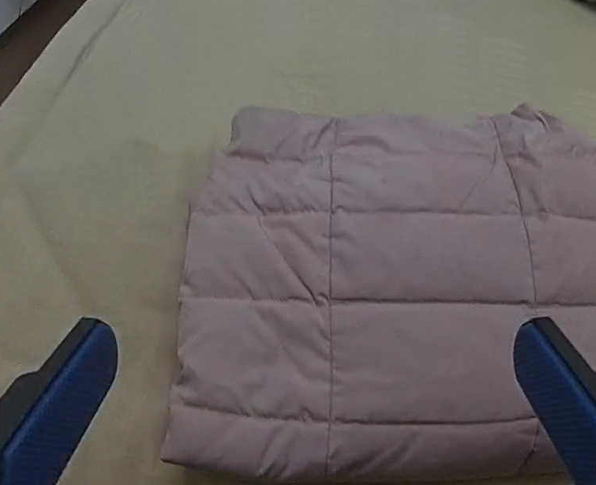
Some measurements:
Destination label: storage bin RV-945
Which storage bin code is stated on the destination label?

RV-945

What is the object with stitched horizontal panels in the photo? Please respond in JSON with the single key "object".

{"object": "folded quilted garment or blanket"}

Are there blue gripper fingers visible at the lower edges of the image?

Yes, there are.

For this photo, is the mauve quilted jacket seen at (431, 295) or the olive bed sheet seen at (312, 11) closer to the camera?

mauve quilted jacket

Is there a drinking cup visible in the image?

No, there is not.

